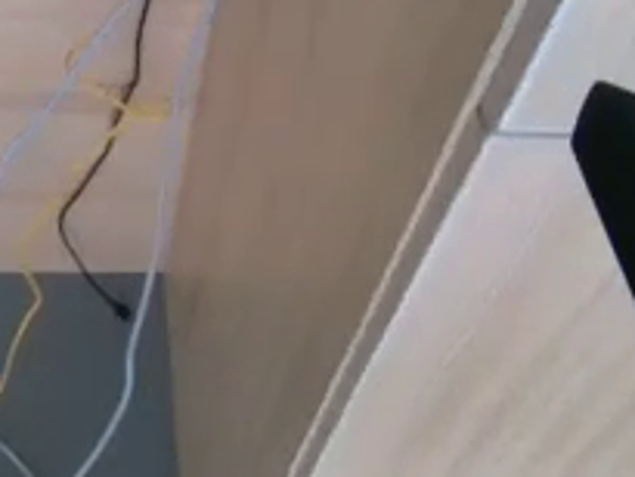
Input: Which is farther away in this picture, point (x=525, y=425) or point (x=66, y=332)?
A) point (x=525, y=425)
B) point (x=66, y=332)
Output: B
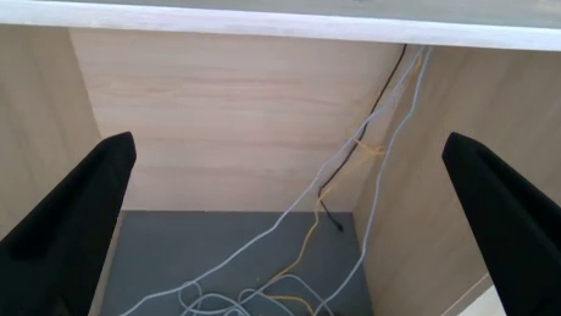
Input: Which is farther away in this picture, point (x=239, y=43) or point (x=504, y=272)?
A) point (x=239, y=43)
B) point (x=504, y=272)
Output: A
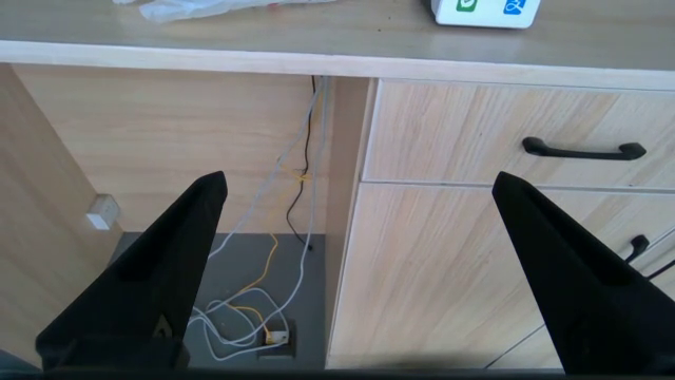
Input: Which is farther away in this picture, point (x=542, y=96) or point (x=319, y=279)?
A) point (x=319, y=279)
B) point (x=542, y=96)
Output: A
